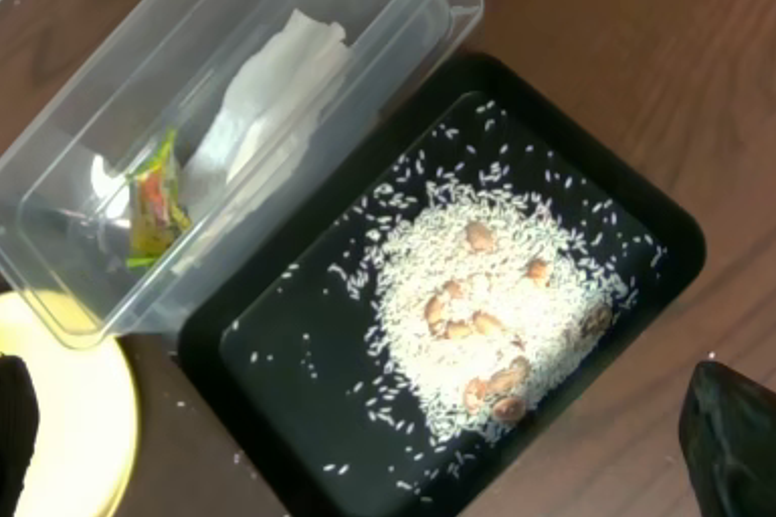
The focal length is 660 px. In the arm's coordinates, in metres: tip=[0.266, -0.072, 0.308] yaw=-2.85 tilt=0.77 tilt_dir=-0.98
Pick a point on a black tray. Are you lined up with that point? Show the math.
Black tray: at (281, 320)
Spot straight below the gripper: (495, 390)
Error right in the image ≈ -0.134 m
Error up in the image ≈ 0.042 m
Image right, in the arm's axes = (cos(yaw), sin(yaw)) = (cos(-2.85), sin(-2.85)) = (-0.958, -0.287)
Image up, in the arm's axes = (-sin(yaw), cos(yaw)) = (0.287, -0.958)
Move = error right * image right + error up * image up = -0.134 * (-0.958, -0.287) + 0.042 * (0.287, -0.958) = (0.140, -0.002) m
New position = tip + move = (0.266, -0.072) + (0.140, -0.002) = (0.406, -0.074) m
Distance to move = sqrt(0.140^2 + (-0.002)^2) = 0.140 m
Lined up (within 0.02 m)? 0.140 >= 0.02, so no
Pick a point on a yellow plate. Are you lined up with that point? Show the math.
Yellow plate: at (87, 400)
Spot straight below the gripper: (495, 390)
Error right in the image ≈ -0.271 m
Error up in the image ≈ -0.010 m
Image right, in the arm's axes = (cos(yaw), sin(yaw)) = (cos(-2.85), sin(-2.85)) = (-0.958, -0.287)
Image up, in the arm's axes = (-sin(yaw), cos(yaw)) = (0.287, -0.958)
Move = error right * image right + error up * image up = -0.271 * (-0.958, -0.287) + (-0.010) * (0.287, -0.958) = (0.257, 0.087) m
New position = tip + move = (0.266, -0.072) + (0.257, 0.087) = (0.523, 0.015) m
Distance to move = sqrt(0.257^2 + 0.087^2) = 0.271 m
Lined up (within 0.02 m)? 0.271 >= 0.02, so no
